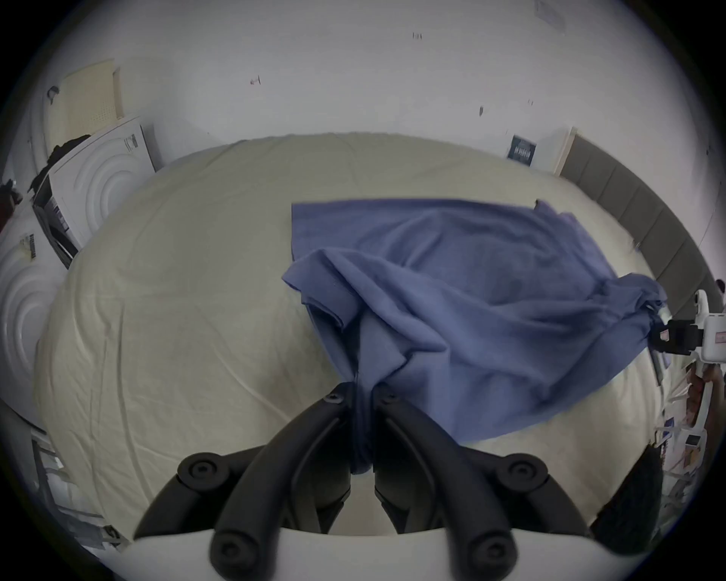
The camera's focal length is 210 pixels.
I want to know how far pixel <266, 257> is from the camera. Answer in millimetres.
roughly 254 mm
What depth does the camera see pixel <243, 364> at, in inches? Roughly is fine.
roughly 7 in
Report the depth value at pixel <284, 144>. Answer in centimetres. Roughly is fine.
roughly 63 cm
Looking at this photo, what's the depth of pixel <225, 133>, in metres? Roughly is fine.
roughly 0.67 m
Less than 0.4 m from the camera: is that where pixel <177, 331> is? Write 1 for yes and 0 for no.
1
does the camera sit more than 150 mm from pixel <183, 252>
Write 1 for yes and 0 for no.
1
